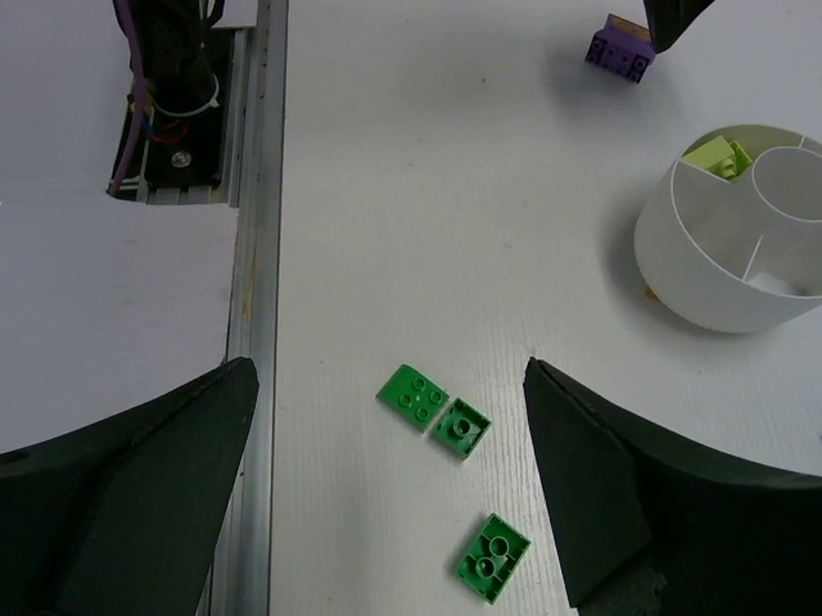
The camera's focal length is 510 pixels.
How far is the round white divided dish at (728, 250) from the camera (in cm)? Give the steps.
Physical span ≈ 15.9 cm
Opposite edges: (728, 127), (728, 331)
Span in pixels = 331 − 127 = 204 px
Depth = focal length × physical span ÷ span in pixels = 510 × 15.9 ÷ 204 = 39.8 cm
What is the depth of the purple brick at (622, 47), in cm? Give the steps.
Physical span ≈ 6.3 cm
Opposite edges: (595, 35), (653, 61)
Span in pixels = √((653 − 595)² + (61 − 35)²) = 64 px
Depth = focal length × physical span ÷ span in pixels = 510 × 6.3 ÷ 64 = 50.2 cm
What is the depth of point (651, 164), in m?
0.485
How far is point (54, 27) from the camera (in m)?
0.560
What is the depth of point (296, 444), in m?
0.384
